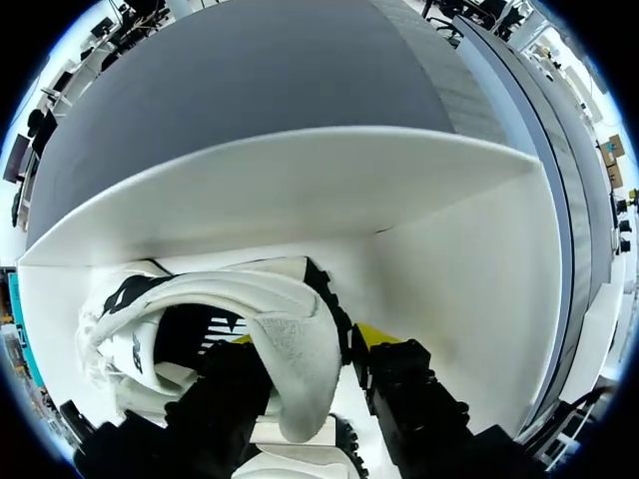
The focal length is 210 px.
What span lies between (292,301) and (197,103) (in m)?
0.252

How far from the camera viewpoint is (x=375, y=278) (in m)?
0.163

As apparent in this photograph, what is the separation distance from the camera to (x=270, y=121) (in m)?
0.176

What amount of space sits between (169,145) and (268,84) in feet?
0.428

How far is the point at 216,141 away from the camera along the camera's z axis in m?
0.174

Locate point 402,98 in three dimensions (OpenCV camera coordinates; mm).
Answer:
(95, -163, 179)

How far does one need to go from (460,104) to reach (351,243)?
244 millimetres

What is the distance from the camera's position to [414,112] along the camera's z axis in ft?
0.583

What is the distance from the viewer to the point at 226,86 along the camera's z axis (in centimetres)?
18.0

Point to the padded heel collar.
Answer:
(296,363)

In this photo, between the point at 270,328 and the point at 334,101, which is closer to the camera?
the point at 270,328

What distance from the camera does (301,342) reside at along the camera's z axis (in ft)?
0.228

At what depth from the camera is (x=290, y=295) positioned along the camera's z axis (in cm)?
8.9

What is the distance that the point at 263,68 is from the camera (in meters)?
0.182

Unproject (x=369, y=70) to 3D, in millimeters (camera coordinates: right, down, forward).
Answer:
(63, -209, 183)

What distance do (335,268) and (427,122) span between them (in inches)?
7.26

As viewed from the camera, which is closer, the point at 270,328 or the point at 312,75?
the point at 270,328
